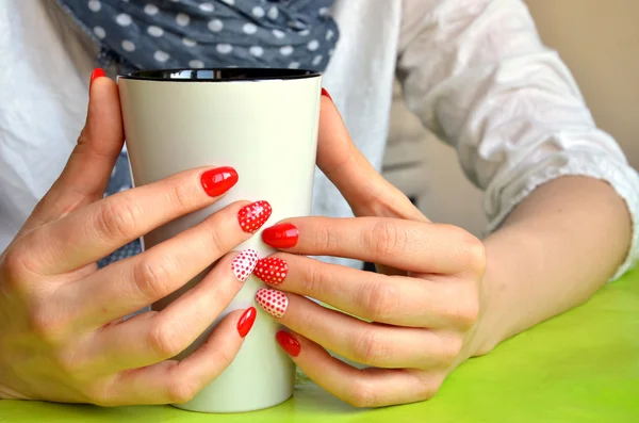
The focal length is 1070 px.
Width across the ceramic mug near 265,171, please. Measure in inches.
3.0
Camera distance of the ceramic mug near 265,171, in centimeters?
46.0
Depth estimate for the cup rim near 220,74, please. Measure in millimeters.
504
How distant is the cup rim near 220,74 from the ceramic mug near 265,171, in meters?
0.069
